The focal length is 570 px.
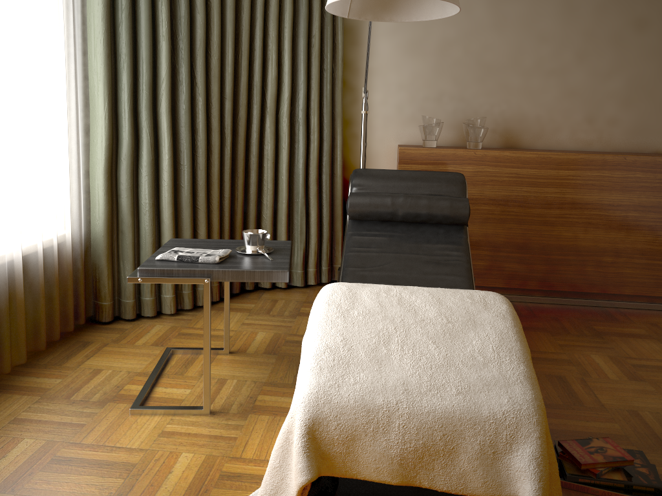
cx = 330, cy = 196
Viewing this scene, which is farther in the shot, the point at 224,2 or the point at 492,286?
the point at 492,286

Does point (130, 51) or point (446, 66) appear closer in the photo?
point (130, 51)

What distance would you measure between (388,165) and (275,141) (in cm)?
86

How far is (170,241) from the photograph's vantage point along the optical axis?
2380 mm

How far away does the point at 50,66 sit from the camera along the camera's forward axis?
2368 millimetres

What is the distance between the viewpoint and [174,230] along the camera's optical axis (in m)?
2.93

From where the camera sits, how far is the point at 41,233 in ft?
7.73

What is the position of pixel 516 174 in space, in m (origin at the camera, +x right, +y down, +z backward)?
(1.07, -0.13, -3.31)

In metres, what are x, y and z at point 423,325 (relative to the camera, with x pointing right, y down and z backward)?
(0.26, 0.37, -1.61)

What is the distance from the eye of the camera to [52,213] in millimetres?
2445

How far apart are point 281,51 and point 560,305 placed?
222cm

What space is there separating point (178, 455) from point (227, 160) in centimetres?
171

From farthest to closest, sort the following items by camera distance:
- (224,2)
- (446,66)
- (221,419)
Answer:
1. (446,66)
2. (224,2)
3. (221,419)

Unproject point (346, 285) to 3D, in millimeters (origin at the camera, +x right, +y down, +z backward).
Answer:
(49, 286, -1833)

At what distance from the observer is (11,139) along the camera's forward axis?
2.16 m

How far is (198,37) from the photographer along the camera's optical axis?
2.93 m

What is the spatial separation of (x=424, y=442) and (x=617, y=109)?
3006 millimetres

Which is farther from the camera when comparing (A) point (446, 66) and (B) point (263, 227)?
(A) point (446, 66)

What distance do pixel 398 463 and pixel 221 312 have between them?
1.88 metres

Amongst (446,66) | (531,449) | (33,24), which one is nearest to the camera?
(531,449)

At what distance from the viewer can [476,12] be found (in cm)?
364

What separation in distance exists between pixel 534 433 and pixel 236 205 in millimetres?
2243

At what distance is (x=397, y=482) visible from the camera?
4.41 feet
